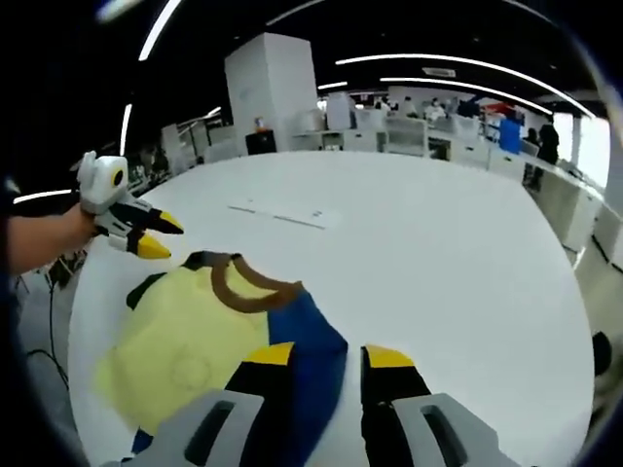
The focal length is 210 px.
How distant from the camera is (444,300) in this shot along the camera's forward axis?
0.178m

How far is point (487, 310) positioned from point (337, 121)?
7.955 feet

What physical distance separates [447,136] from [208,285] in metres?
2.242

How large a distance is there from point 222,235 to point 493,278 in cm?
42.0

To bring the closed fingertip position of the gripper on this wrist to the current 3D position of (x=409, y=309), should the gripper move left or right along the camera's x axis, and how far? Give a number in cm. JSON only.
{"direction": "right", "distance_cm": 7.1}

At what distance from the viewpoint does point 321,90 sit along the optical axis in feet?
15.123

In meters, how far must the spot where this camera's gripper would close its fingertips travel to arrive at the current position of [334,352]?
0.032

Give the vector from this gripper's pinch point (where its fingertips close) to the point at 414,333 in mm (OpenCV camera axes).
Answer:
(69, 18, 30)

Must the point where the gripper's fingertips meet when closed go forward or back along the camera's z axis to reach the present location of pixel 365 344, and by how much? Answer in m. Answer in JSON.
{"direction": "forward", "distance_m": 0.030}

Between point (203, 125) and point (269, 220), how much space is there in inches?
237.76

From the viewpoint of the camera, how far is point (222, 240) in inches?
12.92

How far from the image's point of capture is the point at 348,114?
76.05 inches

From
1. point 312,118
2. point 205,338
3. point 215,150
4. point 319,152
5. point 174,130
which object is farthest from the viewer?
point 174,130

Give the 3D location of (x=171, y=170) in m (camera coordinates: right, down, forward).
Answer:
(-3.897, -2.046, 4.026)

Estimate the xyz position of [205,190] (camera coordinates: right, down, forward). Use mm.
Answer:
(-429, -219, 654)

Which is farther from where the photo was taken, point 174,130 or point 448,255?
point 174,130

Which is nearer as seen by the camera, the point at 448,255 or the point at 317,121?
the point at 448,255

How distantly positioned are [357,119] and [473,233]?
220.7cm

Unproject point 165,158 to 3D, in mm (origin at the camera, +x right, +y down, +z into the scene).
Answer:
(-4059, -2381, 3837)

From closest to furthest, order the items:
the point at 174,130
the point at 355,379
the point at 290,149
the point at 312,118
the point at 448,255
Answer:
the point at 355,379
the point at 448,255
the point at 312,118
the point at 290,149
the point at 174,130

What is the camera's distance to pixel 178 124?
373.4 cm

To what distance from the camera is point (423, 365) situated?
131 millimetres

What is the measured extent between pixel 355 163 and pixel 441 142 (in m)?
1.826

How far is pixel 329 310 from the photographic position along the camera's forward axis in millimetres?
192

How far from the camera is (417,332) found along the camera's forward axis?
6.20 inches

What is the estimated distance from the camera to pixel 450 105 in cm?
386.3
